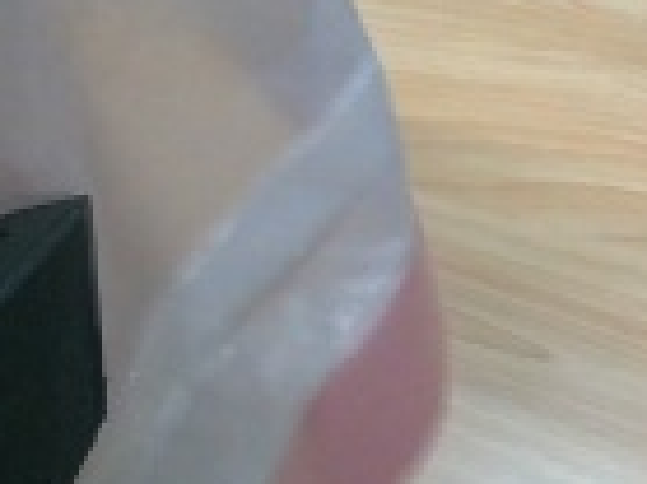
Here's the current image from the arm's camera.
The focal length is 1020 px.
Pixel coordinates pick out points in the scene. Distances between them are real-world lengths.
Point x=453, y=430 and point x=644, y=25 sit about 187mm from each other.
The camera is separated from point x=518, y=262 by 316mm.
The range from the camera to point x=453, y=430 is 281mm.
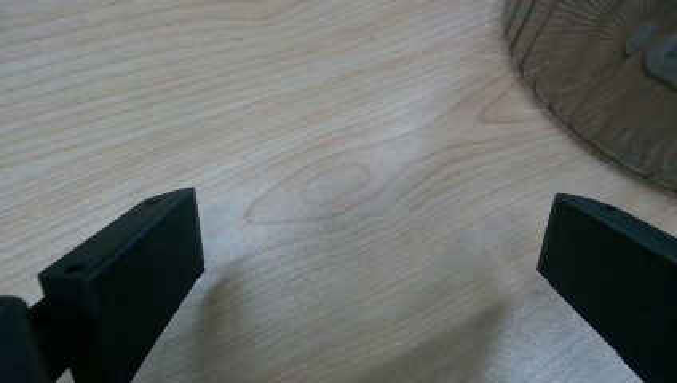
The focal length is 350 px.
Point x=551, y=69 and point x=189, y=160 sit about 141mm from each other.
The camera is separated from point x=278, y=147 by 126mm.
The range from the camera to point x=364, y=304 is 100mm.
